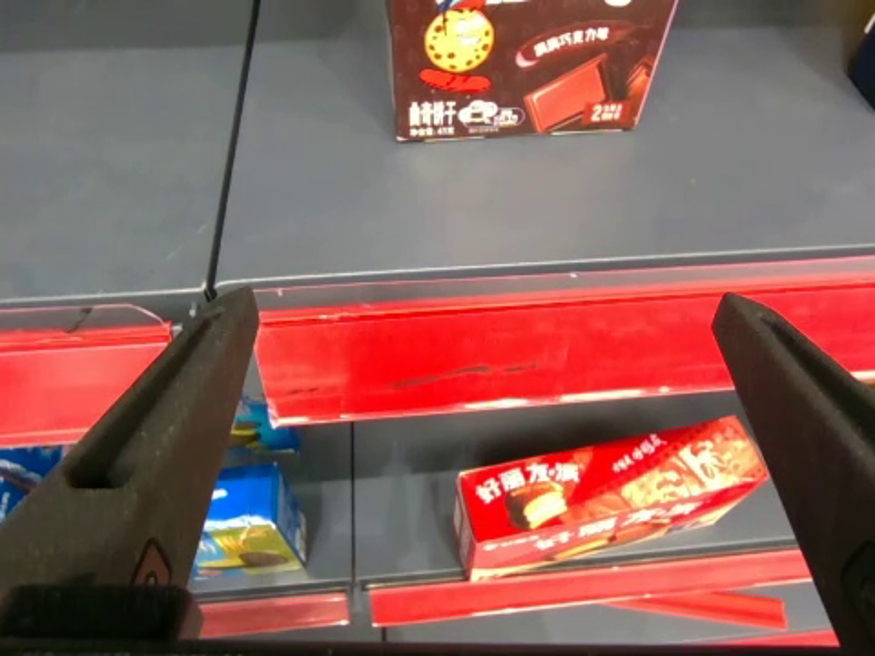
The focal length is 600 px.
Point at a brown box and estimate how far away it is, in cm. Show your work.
Location: (513, 66)
Endpoints: (394, 71), (653, 71)
Size in the image = 653 - 394 = 259 px
Real size ≈ 8.7 cm
Distance from the camera = focal length * real size / size in the image = 600 * 8.7 / 259 = 20.2 cm
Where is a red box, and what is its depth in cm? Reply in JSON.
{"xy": [553, 507], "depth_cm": 44.2}
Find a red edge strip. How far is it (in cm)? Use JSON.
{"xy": [407, 604], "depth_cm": 50.6}
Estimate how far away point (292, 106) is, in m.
0.224
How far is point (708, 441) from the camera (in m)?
0.470
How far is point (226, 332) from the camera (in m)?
0.106
